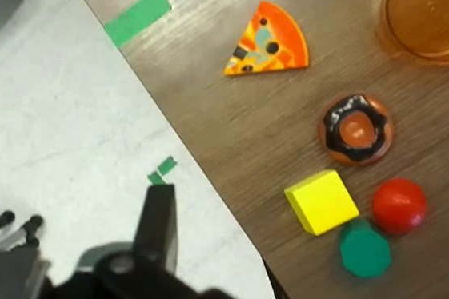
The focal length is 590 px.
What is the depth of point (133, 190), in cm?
125.6
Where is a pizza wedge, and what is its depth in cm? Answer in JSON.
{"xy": [272, 41], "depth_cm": 47.5}
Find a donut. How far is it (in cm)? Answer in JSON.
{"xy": [356, 130], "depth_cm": 46.3}
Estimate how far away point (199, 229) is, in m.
1.247
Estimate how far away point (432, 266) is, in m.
0.493
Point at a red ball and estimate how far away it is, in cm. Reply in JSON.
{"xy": [401, 205], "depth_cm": 45.5}
